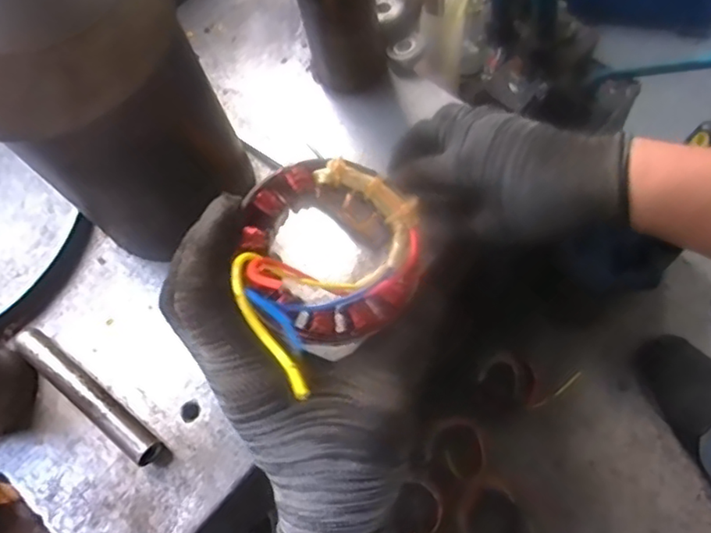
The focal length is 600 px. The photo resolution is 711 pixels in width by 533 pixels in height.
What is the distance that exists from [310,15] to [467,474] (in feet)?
1.907

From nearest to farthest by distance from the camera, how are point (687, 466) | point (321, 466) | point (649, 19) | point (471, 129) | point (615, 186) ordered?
point (321, 466) < point (615, 186) < point (471, 129) < point (687, 466) < point (649, 19)

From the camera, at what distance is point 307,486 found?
26.3cm

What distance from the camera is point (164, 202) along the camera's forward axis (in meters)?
0.421

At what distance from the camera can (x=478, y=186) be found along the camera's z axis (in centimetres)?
38.6

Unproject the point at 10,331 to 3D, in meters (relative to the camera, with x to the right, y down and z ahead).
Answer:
(-0.266, 0.050, 0.487)

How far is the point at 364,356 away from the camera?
0.875ft

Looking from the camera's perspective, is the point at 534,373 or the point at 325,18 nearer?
the point at 325,18

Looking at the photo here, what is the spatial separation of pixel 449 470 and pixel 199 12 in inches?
24.01

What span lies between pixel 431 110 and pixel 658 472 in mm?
580

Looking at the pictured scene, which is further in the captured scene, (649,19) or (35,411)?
(649,19)

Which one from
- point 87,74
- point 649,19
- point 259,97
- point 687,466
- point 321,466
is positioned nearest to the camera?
point 321,466

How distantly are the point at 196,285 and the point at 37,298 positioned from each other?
0.314 metres

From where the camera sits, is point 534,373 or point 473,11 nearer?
point 473,11

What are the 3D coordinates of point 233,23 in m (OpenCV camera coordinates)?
(-0.119, -0.240, 0.596)

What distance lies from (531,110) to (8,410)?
1.829 ft

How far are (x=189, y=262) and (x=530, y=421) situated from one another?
2.158 feet

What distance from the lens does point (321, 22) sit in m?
0.487

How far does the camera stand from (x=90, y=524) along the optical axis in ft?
1.397

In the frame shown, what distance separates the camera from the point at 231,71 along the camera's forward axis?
57.7 cm

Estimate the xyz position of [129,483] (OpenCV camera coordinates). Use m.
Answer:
(-0.155, 0.150, 0.430)

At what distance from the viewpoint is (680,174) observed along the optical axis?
13.71 inches

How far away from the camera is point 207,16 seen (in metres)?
0.602
